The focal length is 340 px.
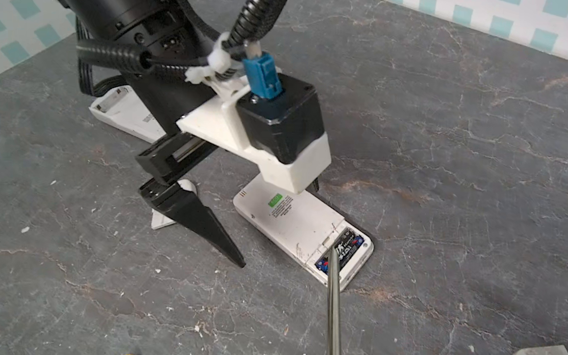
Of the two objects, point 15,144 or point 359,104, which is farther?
point 15,144

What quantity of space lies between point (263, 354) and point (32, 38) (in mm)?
722

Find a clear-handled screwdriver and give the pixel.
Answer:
(333,313)

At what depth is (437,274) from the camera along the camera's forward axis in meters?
0.268

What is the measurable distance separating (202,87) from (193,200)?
6.5 cm

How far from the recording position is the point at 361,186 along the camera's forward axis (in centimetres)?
34.1

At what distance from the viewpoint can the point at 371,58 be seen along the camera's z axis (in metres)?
0.461

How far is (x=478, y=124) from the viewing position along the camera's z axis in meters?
0.352

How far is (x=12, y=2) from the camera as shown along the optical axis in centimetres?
67.6

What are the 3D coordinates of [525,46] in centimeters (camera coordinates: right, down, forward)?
(31.5, -15.9, 41.1)

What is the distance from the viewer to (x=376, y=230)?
1.007 ft

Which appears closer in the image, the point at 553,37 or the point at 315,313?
the point at 315,313

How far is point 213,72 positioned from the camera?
18.3cm

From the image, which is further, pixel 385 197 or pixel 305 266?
pixel 385 197

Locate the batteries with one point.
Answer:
(343,250)

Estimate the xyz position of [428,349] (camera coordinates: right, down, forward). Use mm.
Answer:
(110, 122, 237)

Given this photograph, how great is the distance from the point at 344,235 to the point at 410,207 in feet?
0.240

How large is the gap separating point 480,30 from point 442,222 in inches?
13.62

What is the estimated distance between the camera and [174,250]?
0.345 metres
